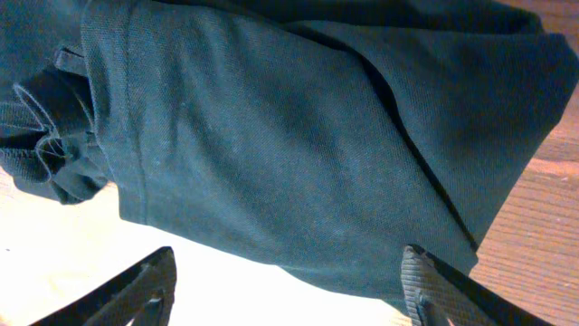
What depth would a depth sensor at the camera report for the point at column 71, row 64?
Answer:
About 14.3 cm.
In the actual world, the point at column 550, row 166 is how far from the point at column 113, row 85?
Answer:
About 22.4 cm.
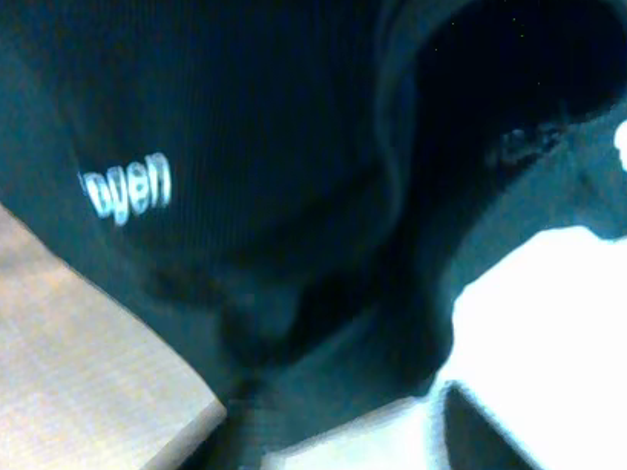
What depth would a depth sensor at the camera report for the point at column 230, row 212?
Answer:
About 13.0 cm.
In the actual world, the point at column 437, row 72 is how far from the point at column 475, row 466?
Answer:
About 8.2 cm.
